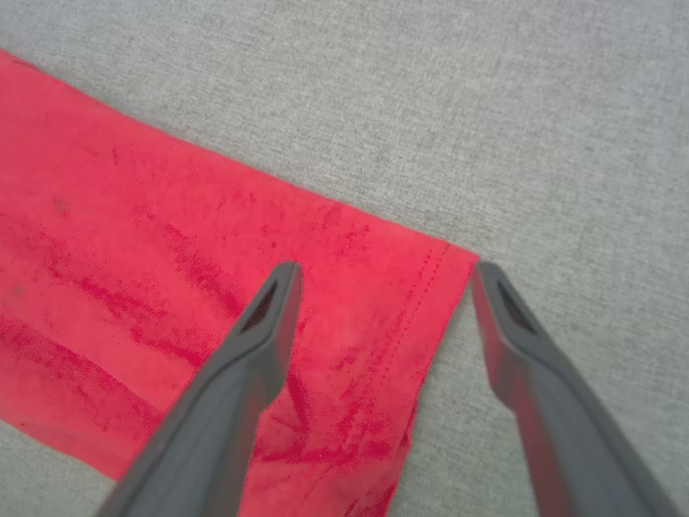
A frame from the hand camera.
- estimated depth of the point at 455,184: 170 millimeters.
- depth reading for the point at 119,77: 213 millimeters.
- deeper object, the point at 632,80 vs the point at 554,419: The point at 632,80.
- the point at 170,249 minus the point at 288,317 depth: 84 millimeters.
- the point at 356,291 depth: 165 millimeters.
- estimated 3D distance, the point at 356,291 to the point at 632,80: 144 millimeters.
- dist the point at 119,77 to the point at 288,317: 181 millimeters.
